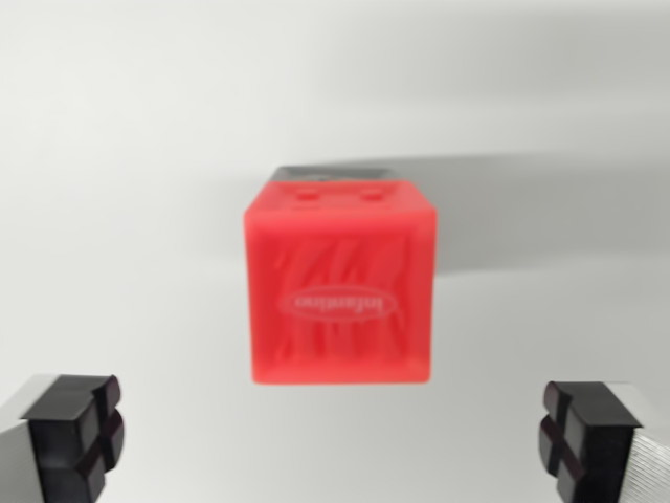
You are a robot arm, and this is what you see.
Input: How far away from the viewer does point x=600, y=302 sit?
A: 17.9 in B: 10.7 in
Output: B
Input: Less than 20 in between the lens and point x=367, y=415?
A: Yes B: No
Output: A
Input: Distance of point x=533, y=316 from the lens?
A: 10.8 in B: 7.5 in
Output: A
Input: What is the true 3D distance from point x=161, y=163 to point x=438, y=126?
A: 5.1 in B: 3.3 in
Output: A
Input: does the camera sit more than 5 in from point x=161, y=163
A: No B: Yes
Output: B
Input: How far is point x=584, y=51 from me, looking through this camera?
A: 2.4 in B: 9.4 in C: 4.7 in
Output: B
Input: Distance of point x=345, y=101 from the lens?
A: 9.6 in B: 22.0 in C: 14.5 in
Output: A
